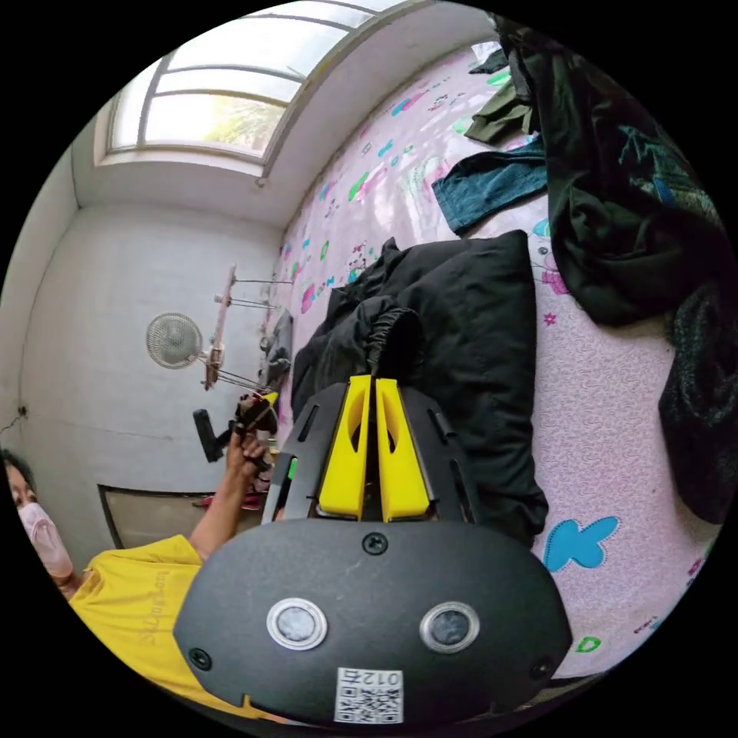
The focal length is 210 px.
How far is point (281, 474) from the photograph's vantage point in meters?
0.07

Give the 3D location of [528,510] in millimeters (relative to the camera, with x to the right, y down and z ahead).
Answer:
(160, 135, 158)

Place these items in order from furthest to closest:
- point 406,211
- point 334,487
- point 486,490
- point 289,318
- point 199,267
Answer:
point 199,267
point 289,318
point 406,211
point 486,490
point 334,487

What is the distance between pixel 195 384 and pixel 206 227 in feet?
5.09

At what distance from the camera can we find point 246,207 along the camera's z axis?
1.55 m

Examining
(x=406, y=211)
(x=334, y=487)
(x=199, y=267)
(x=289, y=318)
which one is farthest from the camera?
(x=199, y=267)

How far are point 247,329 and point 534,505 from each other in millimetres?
2076

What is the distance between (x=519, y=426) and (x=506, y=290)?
0.15 m

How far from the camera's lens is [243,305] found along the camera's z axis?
1.71m

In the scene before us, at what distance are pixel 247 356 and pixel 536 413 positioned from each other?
194.8 centimetres

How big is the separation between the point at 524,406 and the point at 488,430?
1.80 inches

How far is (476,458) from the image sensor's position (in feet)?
0.66

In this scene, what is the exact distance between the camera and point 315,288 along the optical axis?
858 mm

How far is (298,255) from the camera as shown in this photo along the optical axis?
124.4 centimetres

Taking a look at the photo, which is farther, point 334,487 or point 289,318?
point 289,318

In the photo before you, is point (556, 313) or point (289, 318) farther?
point (289, 318)

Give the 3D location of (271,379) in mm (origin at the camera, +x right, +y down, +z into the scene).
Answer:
(-510, 11, 1045)

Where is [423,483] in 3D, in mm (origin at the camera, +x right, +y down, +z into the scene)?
(17, 35, 64)

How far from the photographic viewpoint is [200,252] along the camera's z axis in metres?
1.42

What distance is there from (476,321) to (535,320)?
0.07 meters

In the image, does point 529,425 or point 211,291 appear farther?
point 211,291

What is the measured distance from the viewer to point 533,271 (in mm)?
216

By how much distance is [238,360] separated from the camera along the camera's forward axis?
1.63m
